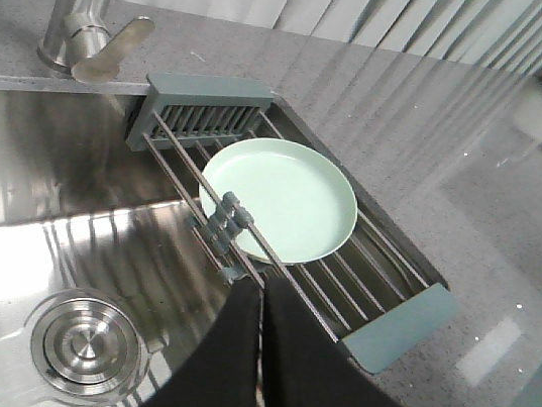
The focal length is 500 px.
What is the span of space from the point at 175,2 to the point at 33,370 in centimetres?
50.8

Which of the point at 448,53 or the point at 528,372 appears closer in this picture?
the point at 528,372

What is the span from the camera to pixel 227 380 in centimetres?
7.6

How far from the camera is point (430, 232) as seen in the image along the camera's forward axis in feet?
2.08

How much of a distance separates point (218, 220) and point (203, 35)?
0.33 metres

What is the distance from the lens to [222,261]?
1.900ft

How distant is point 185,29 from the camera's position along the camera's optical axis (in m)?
0.68

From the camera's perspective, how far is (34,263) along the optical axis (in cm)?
53.1

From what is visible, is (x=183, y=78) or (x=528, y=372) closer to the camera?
(x=528, y=372)

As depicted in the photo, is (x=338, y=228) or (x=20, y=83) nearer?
(x=20, y=83)

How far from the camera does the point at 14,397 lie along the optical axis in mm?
442

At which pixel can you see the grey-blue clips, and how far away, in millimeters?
[227, 220], 496 millimeters

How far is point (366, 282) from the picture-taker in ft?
1.89

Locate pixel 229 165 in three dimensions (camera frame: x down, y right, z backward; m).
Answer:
(-0.046, -0.050, -0.594)

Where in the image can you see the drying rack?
[397,328]

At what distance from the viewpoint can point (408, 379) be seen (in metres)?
0.43

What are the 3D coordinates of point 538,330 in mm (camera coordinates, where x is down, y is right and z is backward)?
(146, 306, -589)

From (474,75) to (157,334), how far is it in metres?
1.19

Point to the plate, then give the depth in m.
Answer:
[286, 198], 0.596 m

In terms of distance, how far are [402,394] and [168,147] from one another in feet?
1.18
